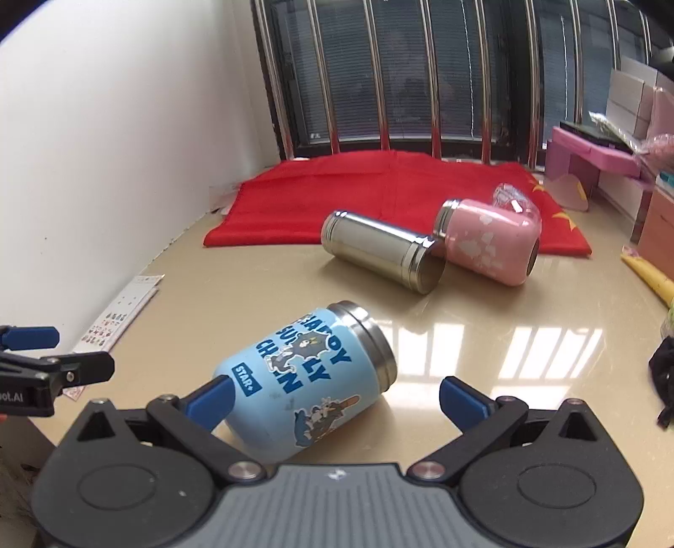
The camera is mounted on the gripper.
Operator: Where in the image can you see a light-blue cartoon-printed cup?
Robot: (303,380)
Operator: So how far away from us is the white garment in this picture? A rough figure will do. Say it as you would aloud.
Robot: Not visible.
Operator: the point at (144,286) or the point at (500,149) nearer to camera
Robot: The point at (144,286).
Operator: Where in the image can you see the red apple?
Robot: Can't see any red apple.
